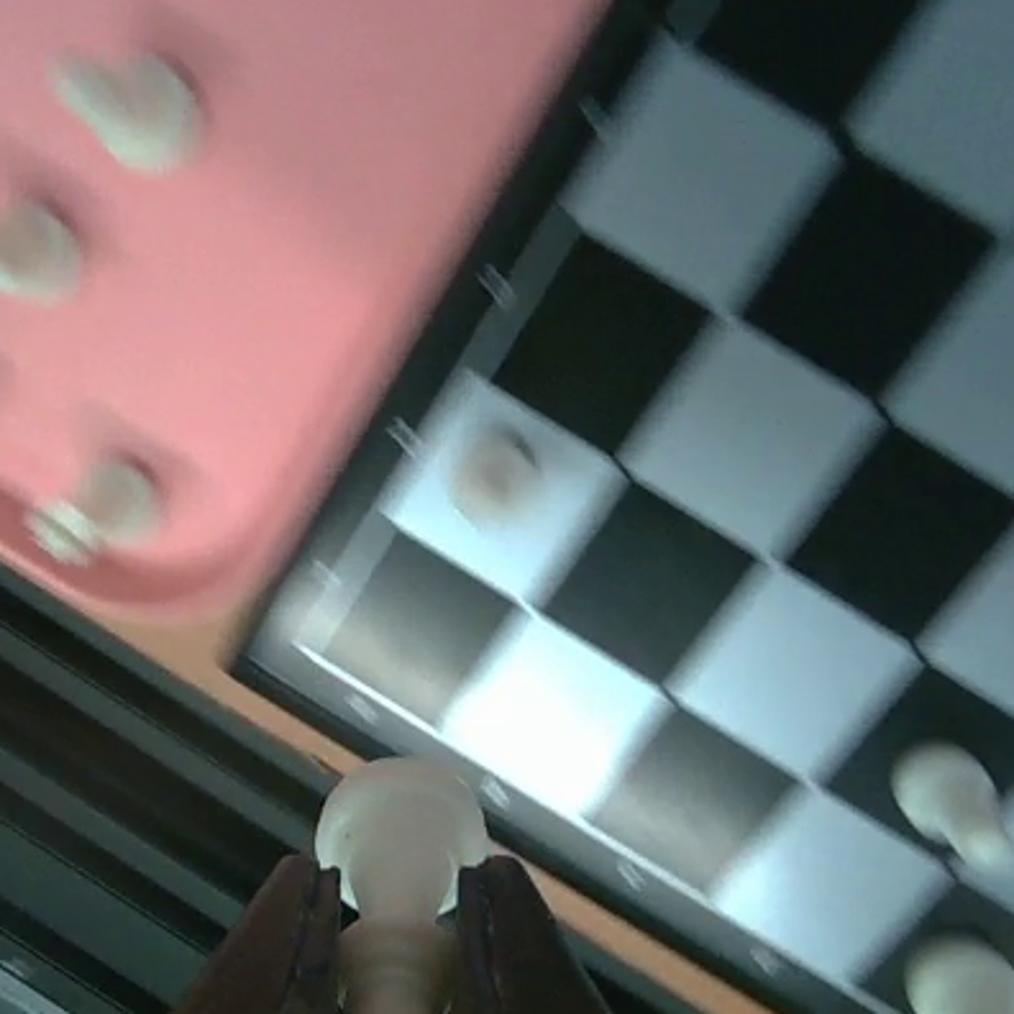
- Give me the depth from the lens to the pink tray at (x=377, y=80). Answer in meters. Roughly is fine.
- Approximately 0.18 meters.
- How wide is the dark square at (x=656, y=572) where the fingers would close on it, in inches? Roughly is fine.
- Looks like 1 inch.
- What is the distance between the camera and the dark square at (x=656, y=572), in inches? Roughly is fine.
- Roughly 7 inches.
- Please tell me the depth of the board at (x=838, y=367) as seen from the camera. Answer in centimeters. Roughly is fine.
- The board at (x=838, y=367) sits about 17 centimeters away.
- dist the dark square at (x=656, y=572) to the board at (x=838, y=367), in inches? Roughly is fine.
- Around 2 inches, point to point.
